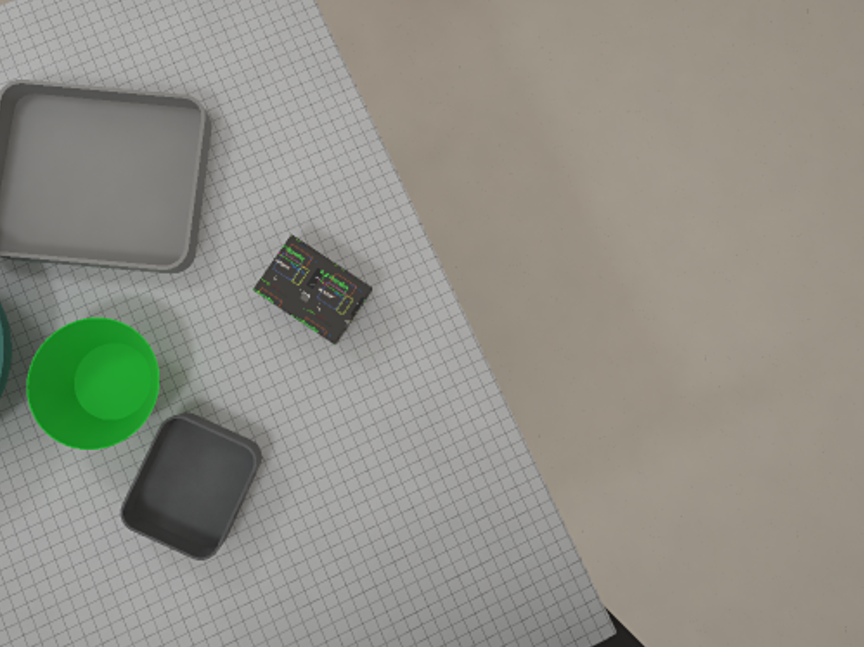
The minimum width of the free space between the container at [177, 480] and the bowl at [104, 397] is 1.7cm.
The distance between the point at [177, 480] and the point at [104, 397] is 10.9cm.
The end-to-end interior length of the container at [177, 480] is 10.7cm.
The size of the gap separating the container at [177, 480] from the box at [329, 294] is 12.4cm.
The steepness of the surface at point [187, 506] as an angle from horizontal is 0°.
